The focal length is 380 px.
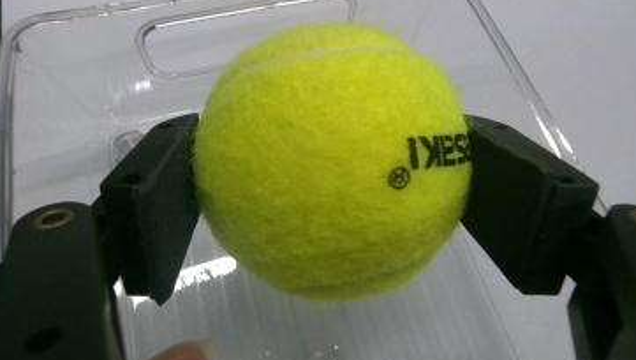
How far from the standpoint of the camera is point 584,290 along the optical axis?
7.6 cm

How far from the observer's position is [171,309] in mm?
158

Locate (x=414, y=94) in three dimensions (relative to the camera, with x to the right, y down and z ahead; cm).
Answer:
(2.1, -1.9, 8.4)

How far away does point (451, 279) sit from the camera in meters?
0.174

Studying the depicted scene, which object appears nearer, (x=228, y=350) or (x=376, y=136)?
(x=376, y=136)

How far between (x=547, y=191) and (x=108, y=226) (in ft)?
0.283

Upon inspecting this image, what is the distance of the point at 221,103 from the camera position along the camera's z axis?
0.087 meters

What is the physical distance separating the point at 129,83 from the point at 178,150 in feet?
0.332

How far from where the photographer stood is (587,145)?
209 millimetres

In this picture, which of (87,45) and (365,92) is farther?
(87,45)

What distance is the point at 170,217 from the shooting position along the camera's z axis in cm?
8.3

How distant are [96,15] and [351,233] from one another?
11.3 cm

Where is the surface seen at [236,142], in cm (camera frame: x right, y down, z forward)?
(-1.8, -0.8, 8.3)

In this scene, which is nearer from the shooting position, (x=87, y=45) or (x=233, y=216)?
(x=233, y=216)

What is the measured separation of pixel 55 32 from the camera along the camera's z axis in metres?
0.124

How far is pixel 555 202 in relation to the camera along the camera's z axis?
0.076m

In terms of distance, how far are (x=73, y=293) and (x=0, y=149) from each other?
0.256ft
